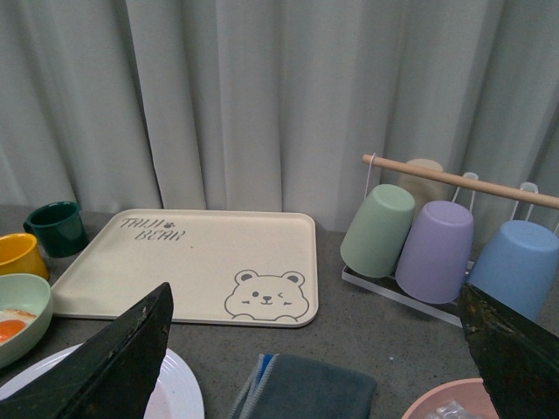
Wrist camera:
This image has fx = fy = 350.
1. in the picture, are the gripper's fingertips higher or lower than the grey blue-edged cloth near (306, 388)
higher
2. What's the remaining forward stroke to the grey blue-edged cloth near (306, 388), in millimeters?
143
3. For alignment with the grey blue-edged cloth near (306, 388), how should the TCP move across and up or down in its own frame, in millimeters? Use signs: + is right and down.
[19, 264]
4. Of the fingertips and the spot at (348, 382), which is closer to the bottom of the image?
the spot at (348, 382)
